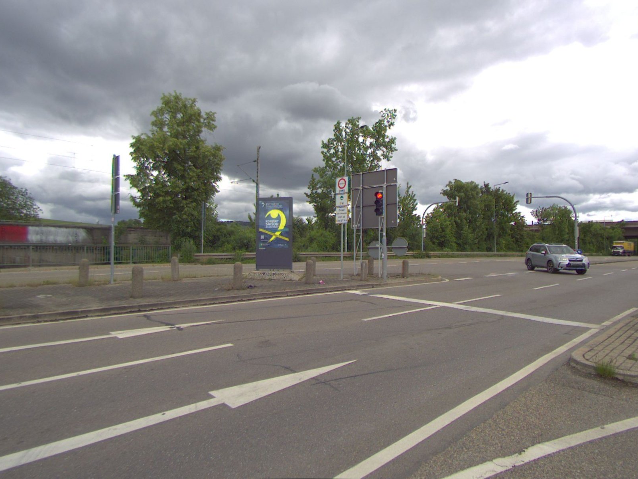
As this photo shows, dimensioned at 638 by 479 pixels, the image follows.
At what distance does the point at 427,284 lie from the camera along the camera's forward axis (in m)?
14.0

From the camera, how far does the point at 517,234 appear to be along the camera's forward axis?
72.8m

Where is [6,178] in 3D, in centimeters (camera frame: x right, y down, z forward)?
(-3597, -675, 4419)

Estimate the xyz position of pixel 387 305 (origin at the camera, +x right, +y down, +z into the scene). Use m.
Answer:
(1.58, 1.47, 9.11)

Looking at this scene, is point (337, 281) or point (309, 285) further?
point (337, 281)

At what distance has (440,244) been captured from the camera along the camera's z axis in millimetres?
52410

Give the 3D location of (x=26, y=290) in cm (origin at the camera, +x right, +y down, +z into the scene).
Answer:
(-723, 121, 950)

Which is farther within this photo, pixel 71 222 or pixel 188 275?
pixel 71 222

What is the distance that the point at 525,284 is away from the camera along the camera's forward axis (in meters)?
14.5

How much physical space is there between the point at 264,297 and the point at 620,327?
286 inches

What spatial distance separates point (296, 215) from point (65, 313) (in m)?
50.0

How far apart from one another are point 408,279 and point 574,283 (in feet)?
21.5

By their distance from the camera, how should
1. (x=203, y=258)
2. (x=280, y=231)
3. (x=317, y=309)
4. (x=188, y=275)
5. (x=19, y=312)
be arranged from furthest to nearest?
(x=203, y=258) → (x=280, y=231) → (x=188, y=275) → (x=317, y=309) → (x=19, y=312)

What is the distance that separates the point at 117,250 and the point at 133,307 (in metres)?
20.9

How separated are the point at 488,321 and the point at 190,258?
61.6 ft

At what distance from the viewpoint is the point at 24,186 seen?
4298cm

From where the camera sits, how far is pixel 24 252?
2377cm

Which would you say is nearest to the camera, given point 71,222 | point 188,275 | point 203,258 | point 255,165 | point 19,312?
point 19,312

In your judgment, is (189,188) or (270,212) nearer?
(270,212)

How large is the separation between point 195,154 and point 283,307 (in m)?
19.1

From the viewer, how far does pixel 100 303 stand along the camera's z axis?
7.82 meters

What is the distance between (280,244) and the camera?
14.8 m

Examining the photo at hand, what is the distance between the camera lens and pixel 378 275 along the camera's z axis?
15401mm
